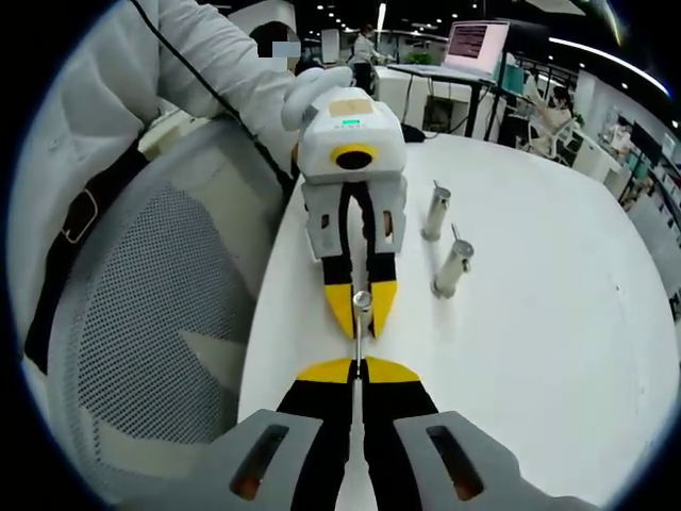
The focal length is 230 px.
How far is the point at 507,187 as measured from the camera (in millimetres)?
335

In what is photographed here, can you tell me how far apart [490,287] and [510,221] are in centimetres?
14.2

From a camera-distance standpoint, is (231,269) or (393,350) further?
(231,269)

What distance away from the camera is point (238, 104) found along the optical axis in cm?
20.3

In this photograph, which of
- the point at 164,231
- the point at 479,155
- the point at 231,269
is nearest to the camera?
the point at 164,231

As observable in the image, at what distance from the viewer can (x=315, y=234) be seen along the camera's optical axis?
0.176 meters

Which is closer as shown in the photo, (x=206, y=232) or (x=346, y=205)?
(x=346, y=205)

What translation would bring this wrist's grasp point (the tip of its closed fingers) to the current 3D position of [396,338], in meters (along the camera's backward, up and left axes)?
(-0.063, -0.007, -0.037)

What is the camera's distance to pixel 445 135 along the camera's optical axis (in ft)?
1.557

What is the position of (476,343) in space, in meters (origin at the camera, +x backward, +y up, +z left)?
(-0.178, -0.078, -0.118)

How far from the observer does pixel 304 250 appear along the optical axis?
254mm

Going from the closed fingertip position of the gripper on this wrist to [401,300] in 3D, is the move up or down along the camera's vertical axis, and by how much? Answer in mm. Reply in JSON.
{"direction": "up", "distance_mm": 23}

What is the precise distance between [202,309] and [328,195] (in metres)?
0.169

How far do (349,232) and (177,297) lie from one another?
0.675 feet

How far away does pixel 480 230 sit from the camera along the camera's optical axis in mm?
266

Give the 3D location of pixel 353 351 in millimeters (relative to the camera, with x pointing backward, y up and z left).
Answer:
(-182, -78, -3)

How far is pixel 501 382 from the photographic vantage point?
15.0 centimetres

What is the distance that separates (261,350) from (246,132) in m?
0.276

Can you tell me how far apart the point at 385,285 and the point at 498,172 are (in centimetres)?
39.6

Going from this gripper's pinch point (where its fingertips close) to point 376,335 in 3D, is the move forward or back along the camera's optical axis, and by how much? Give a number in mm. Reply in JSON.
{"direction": "forward", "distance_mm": 52}

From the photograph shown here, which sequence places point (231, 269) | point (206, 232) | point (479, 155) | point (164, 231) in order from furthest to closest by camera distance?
point (479, 155)
point (231, 269)
point (206, 232)
point (164, 231)

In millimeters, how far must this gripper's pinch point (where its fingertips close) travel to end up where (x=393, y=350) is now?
67

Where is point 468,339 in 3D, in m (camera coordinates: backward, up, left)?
(-0.181, -0.073, -0.110)

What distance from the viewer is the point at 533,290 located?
0.673ft

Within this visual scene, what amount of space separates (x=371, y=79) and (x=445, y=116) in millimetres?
1379

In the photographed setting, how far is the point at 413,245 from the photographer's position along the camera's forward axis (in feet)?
0.833
